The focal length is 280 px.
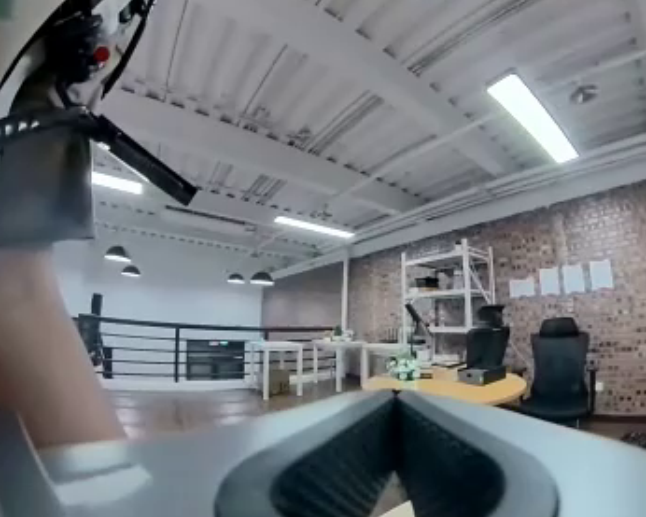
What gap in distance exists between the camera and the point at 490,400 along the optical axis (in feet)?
3.502

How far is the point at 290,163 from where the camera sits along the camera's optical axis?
2993 millimetres

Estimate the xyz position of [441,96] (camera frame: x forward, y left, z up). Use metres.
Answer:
(1.965, -0.918, 1.361)

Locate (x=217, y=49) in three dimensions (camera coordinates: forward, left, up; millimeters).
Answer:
(1820, 862, 1510)

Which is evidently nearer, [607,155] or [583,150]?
[607,155]

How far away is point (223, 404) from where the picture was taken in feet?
11.423

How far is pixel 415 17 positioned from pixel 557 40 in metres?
1.010

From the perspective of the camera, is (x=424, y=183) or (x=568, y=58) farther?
(x=424, y=183)

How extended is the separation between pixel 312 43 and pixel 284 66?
606mm

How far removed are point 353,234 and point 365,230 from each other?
20.6 centimetres

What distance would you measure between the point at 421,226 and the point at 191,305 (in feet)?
15.408

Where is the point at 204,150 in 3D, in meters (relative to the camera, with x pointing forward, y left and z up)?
(2.609, 1.161, 1.005)

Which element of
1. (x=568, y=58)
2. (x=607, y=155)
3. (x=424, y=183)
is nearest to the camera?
(x=568, y=58)

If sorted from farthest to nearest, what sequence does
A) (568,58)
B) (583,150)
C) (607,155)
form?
1. (583,150)
2. (607,155)
3. (568,58)

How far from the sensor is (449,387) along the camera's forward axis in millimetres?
1385

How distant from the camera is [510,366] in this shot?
2561mm

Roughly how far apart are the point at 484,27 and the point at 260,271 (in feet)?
19.624

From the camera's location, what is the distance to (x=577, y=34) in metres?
1.032

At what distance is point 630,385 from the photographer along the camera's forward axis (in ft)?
4.692

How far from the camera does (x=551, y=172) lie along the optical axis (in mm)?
2092

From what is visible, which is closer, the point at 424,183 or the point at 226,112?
the point at 226,112

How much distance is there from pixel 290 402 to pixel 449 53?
4157 millimetres

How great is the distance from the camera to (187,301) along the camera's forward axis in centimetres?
569.4
